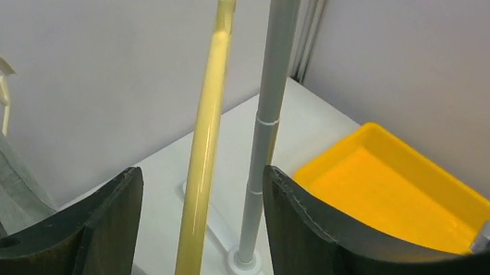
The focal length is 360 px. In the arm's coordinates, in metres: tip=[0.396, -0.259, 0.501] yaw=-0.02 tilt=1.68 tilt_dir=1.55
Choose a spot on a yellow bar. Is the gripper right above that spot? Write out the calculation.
Yellow bar: at (189, 262)
Spot straight below the gripper: (200, 211)
Offset right in the image ≈ -0.005 m
Offset up in the image ≈ -0.021 m
Image right, in the arm's axes = (cos(yaw), sin(yaw)) = (cos(-0.02), sin(-0.02)) = (1.000, -0.020)
Image up, in the arm's axes = (-sin(yaw), cos(yaw)) = (0.020, 1.000)
Move = offset right × image right + offset up × image up = -0.005 × (1.000, -0.020) + (-0.021) × (0.020, 1.000) = (-0.005, -0.021) m
Goal = tip + move = (0.396, -0.259) + (-0.005, -0.021) = (0.391, -0.280) m
Distance to move = √((-0.005)² + (-0.021)²) = 0.022 m
Lined up (within 0.02 m)? 0.022 ≥ 0.02, so no
